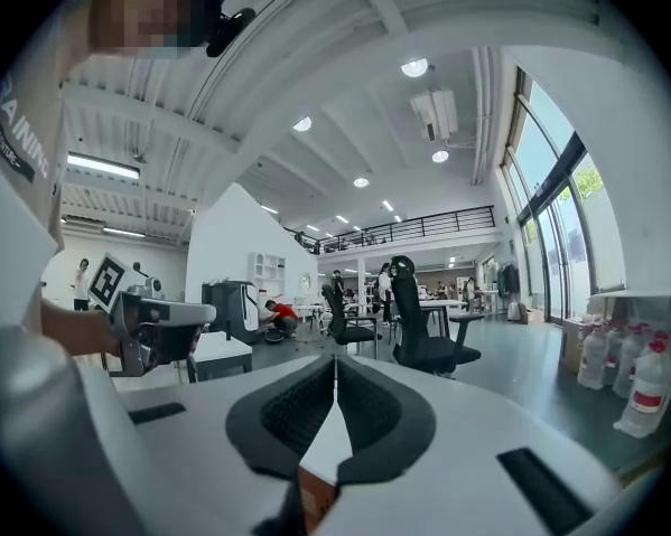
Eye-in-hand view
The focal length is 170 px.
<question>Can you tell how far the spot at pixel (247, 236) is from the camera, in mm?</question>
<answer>3812mm.</answer>
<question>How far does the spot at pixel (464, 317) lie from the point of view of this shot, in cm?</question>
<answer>86.8cm.</answer>
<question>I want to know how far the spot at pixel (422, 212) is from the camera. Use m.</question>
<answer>5.745m.</answer>
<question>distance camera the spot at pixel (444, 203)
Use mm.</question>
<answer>5309mm.</answer>
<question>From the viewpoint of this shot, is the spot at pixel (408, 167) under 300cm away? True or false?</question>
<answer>False.</answer>
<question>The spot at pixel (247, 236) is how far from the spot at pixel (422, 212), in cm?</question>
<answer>587.5cm.</answer>
